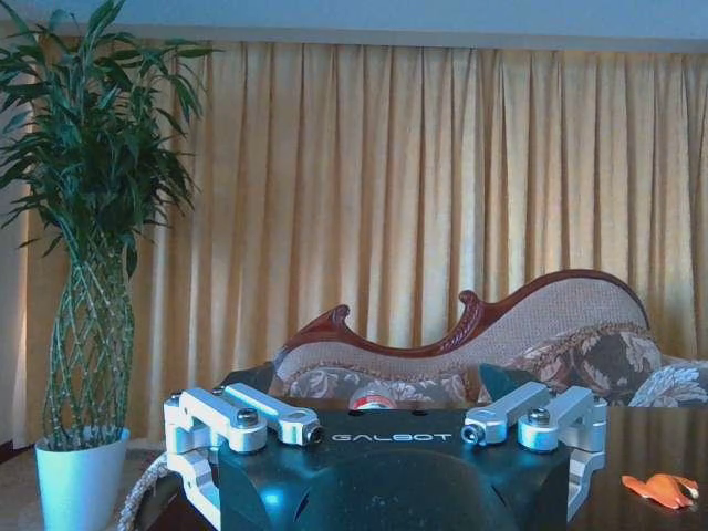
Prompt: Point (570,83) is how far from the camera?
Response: 8.3 ft

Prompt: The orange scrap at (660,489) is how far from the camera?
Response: 1.4 ft

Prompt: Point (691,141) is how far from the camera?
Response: 8.2 ft

